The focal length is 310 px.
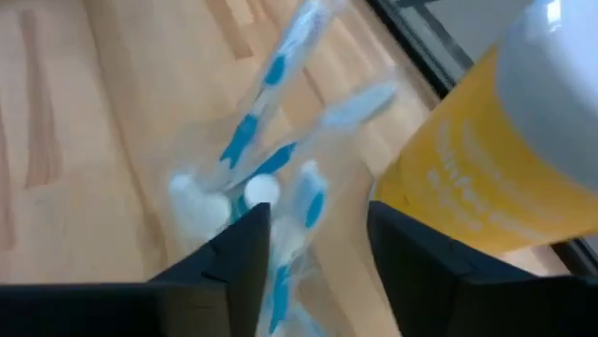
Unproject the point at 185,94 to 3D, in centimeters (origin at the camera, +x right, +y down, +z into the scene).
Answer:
(-12.3, -8.0, 33.2)

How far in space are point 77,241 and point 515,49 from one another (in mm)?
327

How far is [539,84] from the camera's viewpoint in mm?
114

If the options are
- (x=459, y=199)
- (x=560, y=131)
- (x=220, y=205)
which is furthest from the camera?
(x=220, y=205)

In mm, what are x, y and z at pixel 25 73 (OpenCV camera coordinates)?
(-288, -100, 318)

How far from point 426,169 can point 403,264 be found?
0.409ft

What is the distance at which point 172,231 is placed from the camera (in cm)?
27.3

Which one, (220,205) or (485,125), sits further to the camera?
(220,205)

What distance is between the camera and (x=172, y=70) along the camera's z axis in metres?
0.342

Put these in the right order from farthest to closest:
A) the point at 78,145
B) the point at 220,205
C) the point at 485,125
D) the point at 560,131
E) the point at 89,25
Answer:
1. the point at 89,25
2. the point at 78,145
3. the point at 220,205
4. the point at 485,125
5. the point at 560,131

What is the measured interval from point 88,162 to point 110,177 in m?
0.027

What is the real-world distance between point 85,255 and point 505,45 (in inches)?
12.67

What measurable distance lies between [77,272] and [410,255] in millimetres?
280

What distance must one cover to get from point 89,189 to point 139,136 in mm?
66

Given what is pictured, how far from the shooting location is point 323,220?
0.294 metres

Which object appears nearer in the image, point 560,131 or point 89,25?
point 560,131

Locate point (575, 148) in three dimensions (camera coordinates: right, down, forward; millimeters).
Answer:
(98, -7, 109)

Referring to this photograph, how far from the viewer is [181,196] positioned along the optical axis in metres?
0.287

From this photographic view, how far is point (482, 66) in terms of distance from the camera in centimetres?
15.0

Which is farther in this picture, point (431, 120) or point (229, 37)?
point (229, 37)

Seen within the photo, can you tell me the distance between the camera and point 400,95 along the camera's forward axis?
1.200ft

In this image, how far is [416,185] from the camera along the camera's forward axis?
20.7 cm

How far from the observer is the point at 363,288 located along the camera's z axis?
0.275 m
